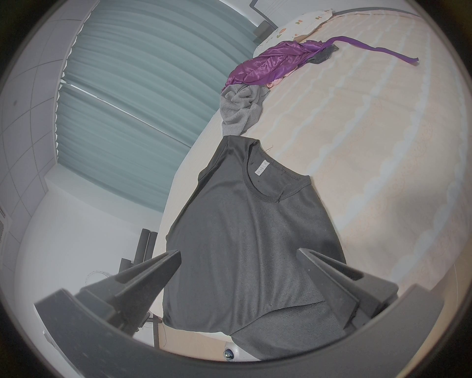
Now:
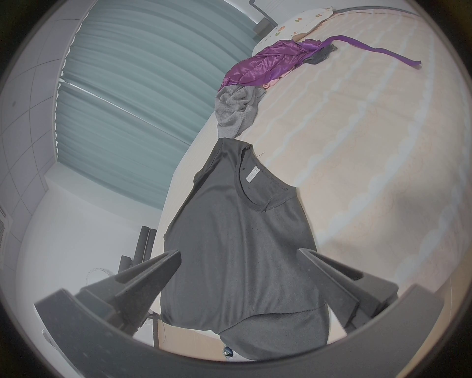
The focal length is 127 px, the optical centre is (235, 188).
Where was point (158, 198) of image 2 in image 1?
[159, 201]
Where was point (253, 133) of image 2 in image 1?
[259, 129]
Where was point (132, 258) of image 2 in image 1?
[132, 260]
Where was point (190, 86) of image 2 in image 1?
[191, 88]
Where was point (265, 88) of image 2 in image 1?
[269, 88]
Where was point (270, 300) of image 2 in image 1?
[291, 292]
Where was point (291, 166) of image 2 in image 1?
[302, 157]
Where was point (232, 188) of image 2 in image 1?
[241, 182]
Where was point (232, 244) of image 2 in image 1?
[243, 239]
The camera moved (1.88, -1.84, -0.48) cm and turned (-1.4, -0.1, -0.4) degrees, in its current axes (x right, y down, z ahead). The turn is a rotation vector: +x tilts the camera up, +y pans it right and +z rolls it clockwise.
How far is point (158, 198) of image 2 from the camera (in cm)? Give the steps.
Match in image 1: (159, 201)
Lens distortion: too large to triangulate
Estimated depth ≈ 233.0 cm
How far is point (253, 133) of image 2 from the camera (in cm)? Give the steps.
Match in image 1: (259, 129)
Lens distortion: small
Corrected for the turn = (259, 129) rotated by (1.4, 0.1, 0.4) degrees = (260, 125)
Disparity in y = 125 − 133 = -8 px, too small to triangulate
Estimated depth ≈ 31.3 cm
